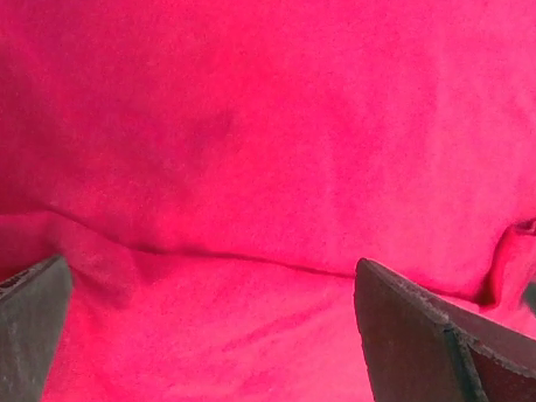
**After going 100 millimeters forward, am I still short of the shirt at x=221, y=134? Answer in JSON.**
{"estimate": false}

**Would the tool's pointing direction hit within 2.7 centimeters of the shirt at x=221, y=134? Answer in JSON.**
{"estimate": true}

